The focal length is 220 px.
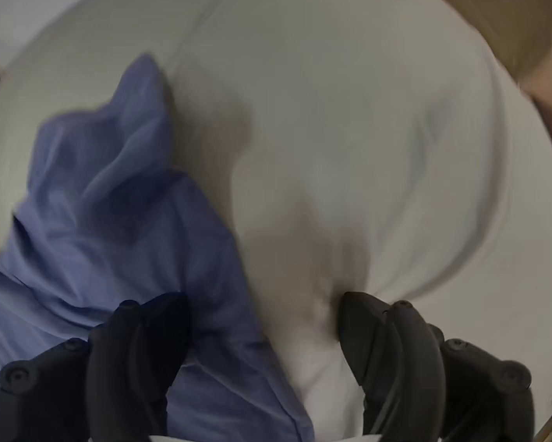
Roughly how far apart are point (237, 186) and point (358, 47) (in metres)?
0.124

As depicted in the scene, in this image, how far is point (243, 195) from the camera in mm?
100

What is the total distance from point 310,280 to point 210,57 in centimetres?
14.8

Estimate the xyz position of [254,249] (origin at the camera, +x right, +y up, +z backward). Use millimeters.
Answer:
(-9, -13, -97)

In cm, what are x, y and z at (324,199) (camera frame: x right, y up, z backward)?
(2.2, 1.0, -9.7)

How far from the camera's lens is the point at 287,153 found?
101 millimetres

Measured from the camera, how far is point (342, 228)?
9.5 cm

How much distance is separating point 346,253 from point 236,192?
57 millimetres

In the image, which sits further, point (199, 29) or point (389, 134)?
point (199, 29)

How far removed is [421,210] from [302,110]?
0.257 feet

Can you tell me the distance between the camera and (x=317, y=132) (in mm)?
102

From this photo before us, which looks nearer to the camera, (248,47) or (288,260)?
(288,260)

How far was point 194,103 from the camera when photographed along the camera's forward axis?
110 millimetres

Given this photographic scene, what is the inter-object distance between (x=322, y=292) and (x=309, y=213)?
0.035 m

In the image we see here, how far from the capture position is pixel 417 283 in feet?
0.291

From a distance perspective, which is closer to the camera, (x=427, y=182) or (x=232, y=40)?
(x=427, y=182)

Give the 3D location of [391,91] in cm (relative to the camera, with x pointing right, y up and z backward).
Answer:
(7.0, 7.4, -10.4)

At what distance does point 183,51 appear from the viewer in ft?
0.393

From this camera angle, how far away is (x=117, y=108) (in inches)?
4.61

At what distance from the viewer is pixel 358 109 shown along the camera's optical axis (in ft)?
0.339

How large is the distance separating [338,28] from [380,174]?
0.116 metres
